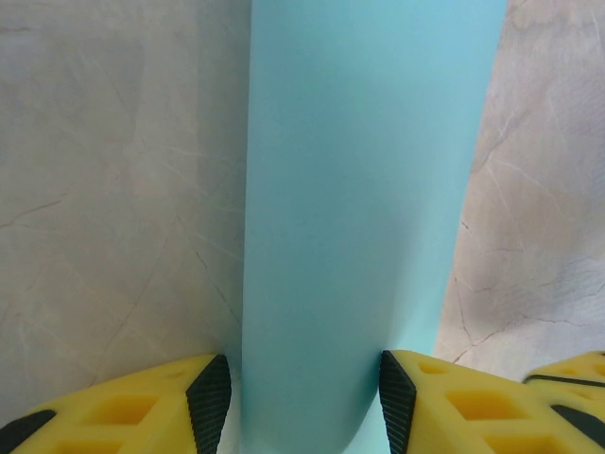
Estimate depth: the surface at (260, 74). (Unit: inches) 2.9 in
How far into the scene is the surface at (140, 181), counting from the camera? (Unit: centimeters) 7.0 cm
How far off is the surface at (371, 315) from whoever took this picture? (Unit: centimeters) 9.8 cm
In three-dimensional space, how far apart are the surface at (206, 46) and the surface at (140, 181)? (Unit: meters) 0.028 m
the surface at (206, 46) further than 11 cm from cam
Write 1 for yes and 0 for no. 0
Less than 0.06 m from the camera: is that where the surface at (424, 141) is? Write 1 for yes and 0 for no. 0
